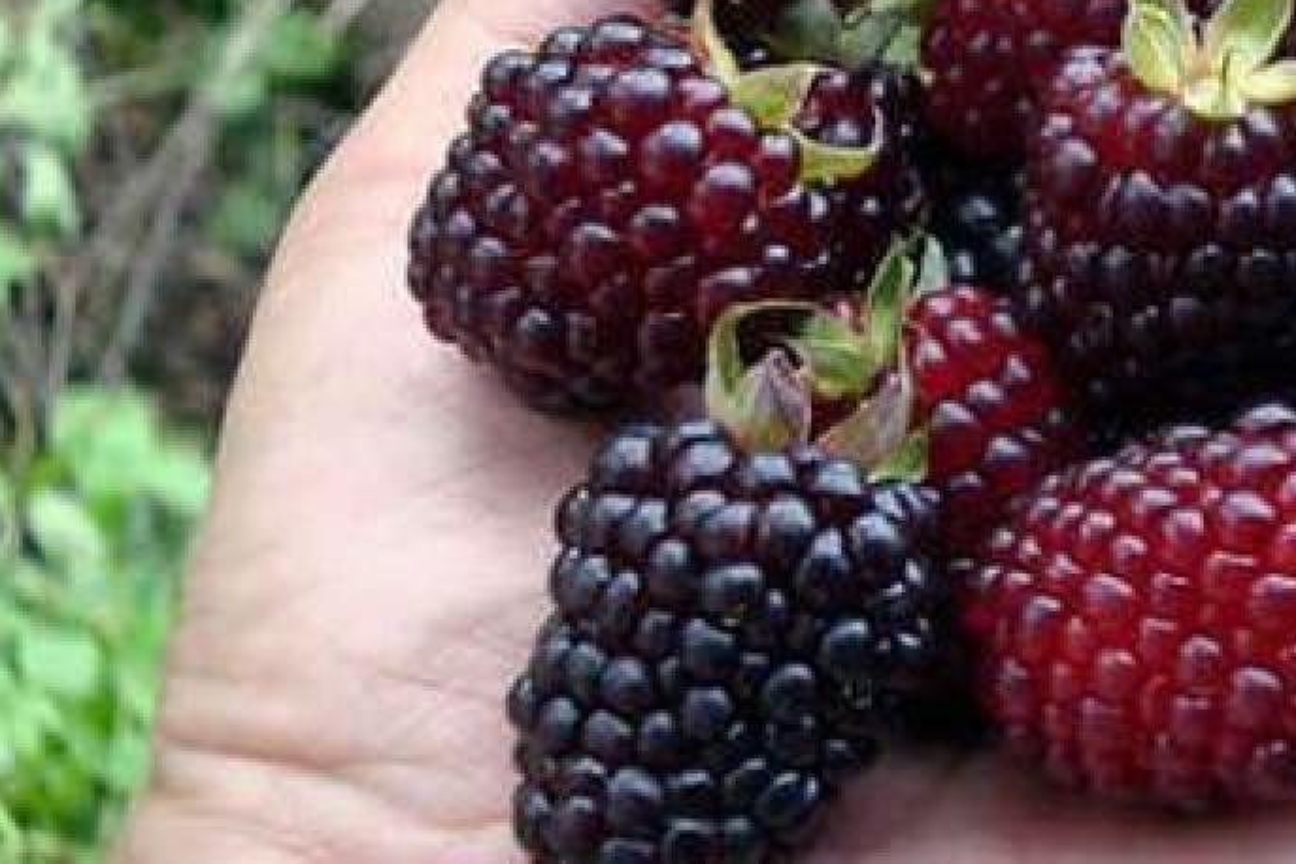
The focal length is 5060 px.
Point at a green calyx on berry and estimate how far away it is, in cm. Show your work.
Location: (829, 370)
Edges: (706, 404), (946, 282)
Size in the image = √((946 - 706)² + (404 - 282)²) = 269 px
Physical size ≈ 1.4 cm
Depth = focal length × physical size / size in the image = 5060 × 1.4 / 269 = 26.3 cm
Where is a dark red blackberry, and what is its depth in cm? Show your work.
Location: (627, 216)
Edges: (410, 257), (880, 163)
Size in the image = √((880 - 410)² + (257 - 163)²) = 479 px
Physical size ≈ 2.6 cm
Depth = focal length × physical size / size in the image = 5060 × 2.6 / 479 = 27.5 cm
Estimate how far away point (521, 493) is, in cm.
28.6
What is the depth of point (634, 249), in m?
0.271
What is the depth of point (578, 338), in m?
0.273
